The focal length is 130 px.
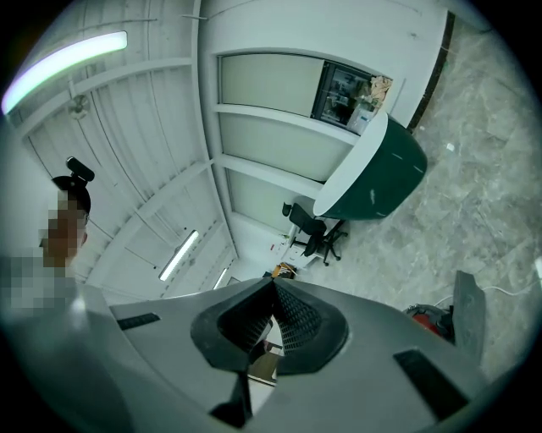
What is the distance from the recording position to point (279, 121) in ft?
4.936

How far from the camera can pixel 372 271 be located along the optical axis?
37.83 inches

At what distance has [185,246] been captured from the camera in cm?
220.5

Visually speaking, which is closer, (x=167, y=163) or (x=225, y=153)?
(x=167, y=163)

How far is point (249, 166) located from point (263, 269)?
5382 mm

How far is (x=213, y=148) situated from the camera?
2.087 m

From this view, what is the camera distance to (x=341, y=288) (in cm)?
132.1

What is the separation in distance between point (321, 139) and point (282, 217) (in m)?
1.885

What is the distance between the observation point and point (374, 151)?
693mm

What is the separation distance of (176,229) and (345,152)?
3.202 metres

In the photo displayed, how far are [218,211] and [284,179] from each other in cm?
224.1

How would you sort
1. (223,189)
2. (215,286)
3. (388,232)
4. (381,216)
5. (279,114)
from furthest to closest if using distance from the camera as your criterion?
(215,286), (223,189), (279,114), (381,216), (388,232)

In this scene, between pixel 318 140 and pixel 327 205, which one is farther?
pixel 318 140

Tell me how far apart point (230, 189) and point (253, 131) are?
1568mm

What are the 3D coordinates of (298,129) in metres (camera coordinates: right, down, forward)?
(0.366, -1.166, 1.498)

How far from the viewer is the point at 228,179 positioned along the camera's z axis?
2776 millimetres

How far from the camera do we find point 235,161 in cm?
215.6

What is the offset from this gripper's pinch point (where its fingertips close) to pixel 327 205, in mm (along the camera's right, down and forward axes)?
(612, -183, 1204)

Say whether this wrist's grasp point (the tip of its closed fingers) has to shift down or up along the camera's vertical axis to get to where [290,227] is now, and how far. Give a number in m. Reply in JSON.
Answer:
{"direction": "down", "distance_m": 0.193}

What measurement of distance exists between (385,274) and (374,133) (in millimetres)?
1185

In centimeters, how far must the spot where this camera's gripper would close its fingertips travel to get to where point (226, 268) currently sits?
584.2

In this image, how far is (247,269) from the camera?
20.579 feet

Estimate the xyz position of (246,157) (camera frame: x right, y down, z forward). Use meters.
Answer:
(-0.435, -1.073, 2.169)

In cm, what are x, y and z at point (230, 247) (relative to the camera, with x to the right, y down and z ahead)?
(-167.9, 126.6, 515.1)

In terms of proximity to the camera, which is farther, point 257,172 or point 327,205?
point 257,172

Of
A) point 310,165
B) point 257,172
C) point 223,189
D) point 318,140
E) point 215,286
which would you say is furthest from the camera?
point 215,286

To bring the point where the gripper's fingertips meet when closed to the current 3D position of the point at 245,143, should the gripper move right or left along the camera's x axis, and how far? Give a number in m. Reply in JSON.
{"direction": "left", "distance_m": 0.427}
